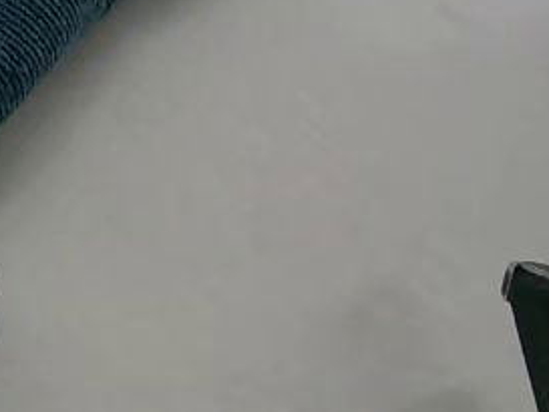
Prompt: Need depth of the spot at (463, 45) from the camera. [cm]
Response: The estimated depth of the spot at (463, 45) from the camera is 15.5 cm.

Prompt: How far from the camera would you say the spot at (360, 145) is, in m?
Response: From where the picture was taken, the spot at (360, 145) is about 0.134 m away.

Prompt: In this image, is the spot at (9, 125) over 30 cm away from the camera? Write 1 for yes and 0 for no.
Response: 0

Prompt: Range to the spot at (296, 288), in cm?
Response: From the lens, the spot at (296, 288) is about 11.5 cm away.

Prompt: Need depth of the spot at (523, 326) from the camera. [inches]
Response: Relative to the camera, the spot at (523, 326) sits at a depth of 3.9 in.

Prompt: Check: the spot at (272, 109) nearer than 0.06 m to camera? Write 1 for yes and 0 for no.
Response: 0

